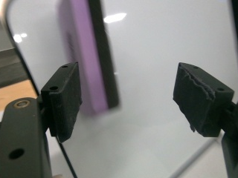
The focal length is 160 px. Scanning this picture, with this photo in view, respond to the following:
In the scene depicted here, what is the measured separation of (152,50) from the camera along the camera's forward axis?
0.230 meters

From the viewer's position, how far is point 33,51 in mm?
155

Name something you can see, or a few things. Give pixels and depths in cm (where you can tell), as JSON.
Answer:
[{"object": "board", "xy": [169, 37], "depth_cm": 24.6}, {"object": "eraser", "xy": [87, 56]}]

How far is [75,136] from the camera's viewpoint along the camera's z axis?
175 millimetres

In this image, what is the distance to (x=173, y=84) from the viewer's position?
25.2 centimetres

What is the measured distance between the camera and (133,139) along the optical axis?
21.4cm

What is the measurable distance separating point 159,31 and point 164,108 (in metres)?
0.114

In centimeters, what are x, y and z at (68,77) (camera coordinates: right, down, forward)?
(-2.7, -0.6, 8.8)

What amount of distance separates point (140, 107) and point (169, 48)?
105 mm

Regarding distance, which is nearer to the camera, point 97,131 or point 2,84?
point 97,131

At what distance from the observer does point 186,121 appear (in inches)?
10.52

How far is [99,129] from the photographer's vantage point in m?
0.189

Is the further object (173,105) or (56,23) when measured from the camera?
(173,105)

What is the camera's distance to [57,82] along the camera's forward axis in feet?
0.271

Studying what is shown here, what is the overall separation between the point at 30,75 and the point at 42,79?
11 millimetres

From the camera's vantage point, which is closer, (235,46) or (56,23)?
(56,23)

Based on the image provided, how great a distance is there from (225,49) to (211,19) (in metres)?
0.071

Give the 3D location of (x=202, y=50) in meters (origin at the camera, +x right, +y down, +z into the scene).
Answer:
(0.150, -0.070, 0.288)
